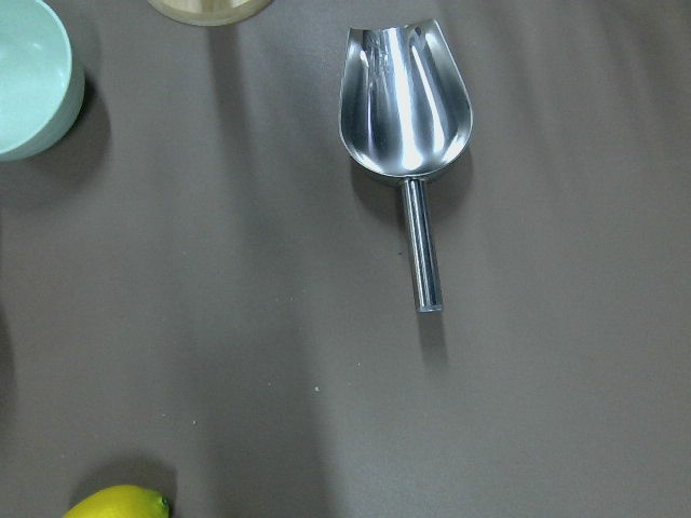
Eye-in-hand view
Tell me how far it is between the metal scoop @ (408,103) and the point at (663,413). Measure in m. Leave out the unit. 0.295
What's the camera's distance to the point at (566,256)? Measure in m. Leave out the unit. 0.380
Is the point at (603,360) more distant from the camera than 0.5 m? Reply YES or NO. NO
